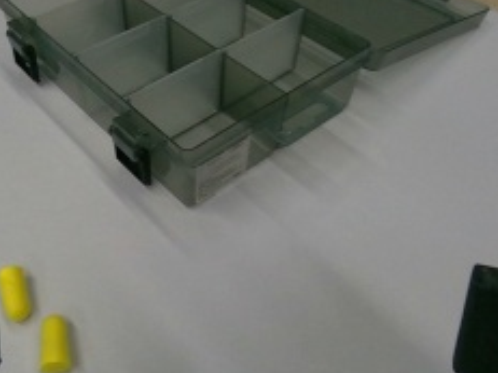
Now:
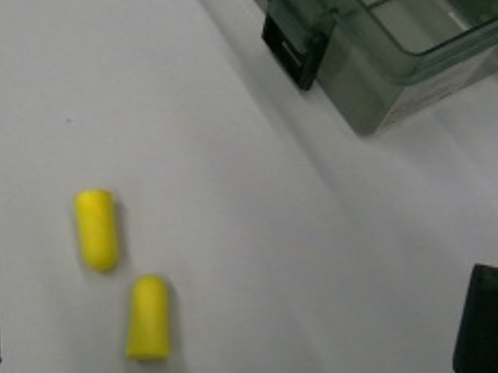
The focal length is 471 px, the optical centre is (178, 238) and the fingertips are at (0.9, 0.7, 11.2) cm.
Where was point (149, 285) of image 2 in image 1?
[52, 320]
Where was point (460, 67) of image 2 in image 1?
[233, 154]
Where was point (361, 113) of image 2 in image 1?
[184, 192]
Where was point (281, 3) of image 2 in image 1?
[116, 135]
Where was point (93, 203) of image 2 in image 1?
[10, 275]
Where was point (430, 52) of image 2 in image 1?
[199, 146]
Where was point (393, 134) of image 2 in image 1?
[210, 203]
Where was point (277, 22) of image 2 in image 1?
[119, 147]
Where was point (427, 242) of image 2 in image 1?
[244, 264]
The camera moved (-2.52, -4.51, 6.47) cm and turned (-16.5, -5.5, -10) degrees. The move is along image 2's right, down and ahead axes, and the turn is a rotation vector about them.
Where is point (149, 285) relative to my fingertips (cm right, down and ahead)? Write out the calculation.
In image 1: (52, 320)
Lens distortion: small
With the camera's turn undone = (52, 320) rotated by (16.5, 5.5, 10) degrees = (99, 165)
Shift in y = 165 - 285 = -120 px
Pixels from centre = 165 - 238 = -73 px
Depth = (focal length * move down - pixels from centre * move ahead) / shift = (471 * (-4.51) - (-73) * 6.47) / (-120) = (-2124.21 - (-472.31)) / (-120) = -1651.9 / (-120) = 13.8 cm
Right of the camera = (x - centre x) * depth / focal length = (149 - 178) * 13.8 / 471 = -0.8 cm
Down from the camera = (y - centre y) * depth / focal length = (285 - 238) * 13.8 / 471 = 1.4 cm
From the fingertips = (right, down, depth) - fingertips = (-0.8, 1.4, 13.8) - (0.9, 0.7, 11.2) = (-1.7, 0.7, 2.6) cm
Between the fingers? no
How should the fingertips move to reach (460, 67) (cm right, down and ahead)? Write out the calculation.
In image 1: (233, 154)
Lens distortion: small
With the camera's turn undone = (233, 154) rotated by (16.5, 5.5, 10) degrees = (316, 17)
Shift in x = 316 - 460 = -144 px
Pixels from centre = 316 - 178 = 138 px
Depth = (focal length * move right - pixels from centre * move ahead) / shift = (471 * (-2.52) - 138 * 6.47) / (-144) = (-1186.92 - 892.86) / (-144) = -2079.78 / (-144) = 14.4 cm
Right of the camera = (x - centre x) * depth / focal length = (460 - 178) * 14.4 / 471 = 8.6 cm
Down from the camera = (y - centre y) * depth / focal length = (67 - 238) * 14.4 / 471 = -5.2 cm
From the fingertips = (right, down, depth) - fingertips = (8.6, -5.2, 14.4) - (0.9, 0.7, 11.2) = (7.7, -5.9, 3.2) cm
Between the fingers? no
